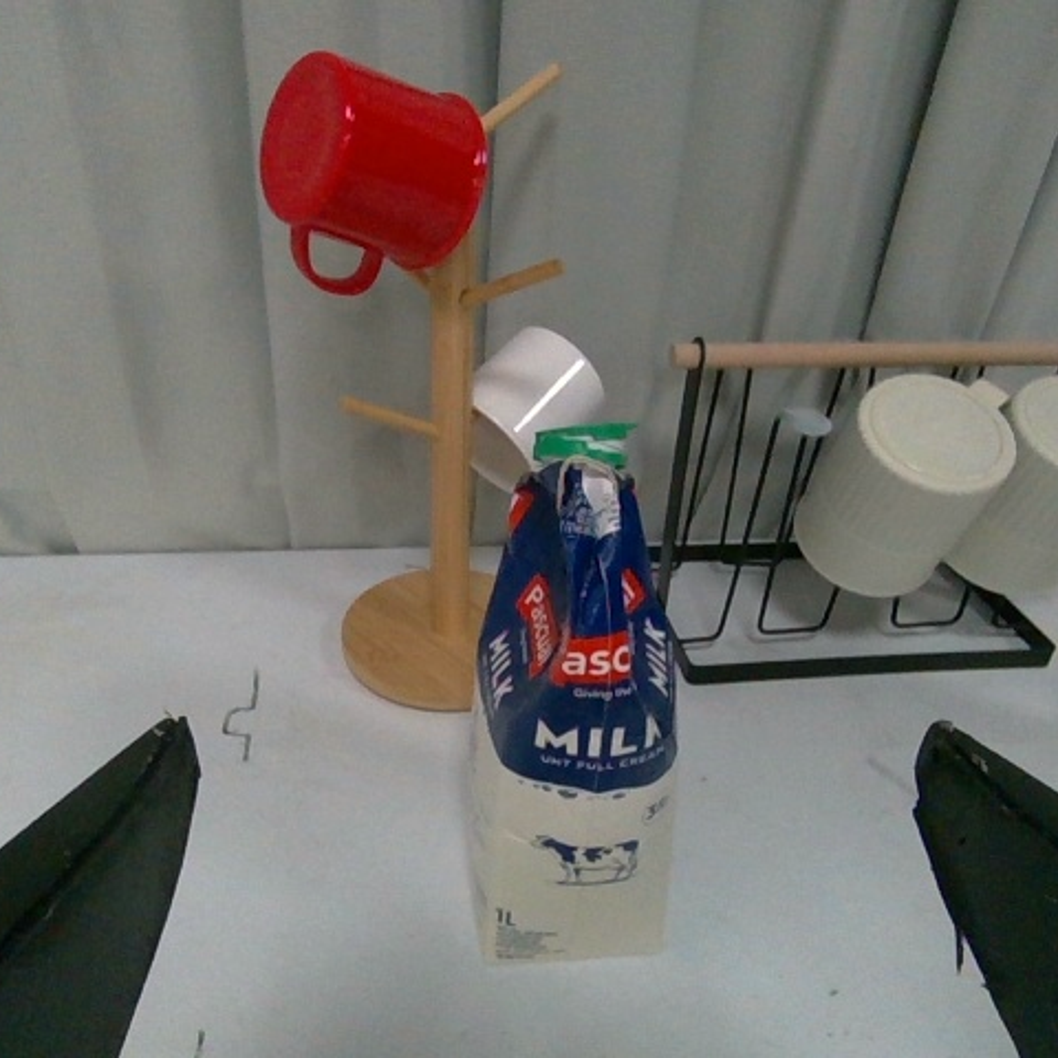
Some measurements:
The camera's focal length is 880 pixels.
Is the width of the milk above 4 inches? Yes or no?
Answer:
no
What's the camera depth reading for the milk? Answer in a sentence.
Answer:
It's 10.6 inches away.
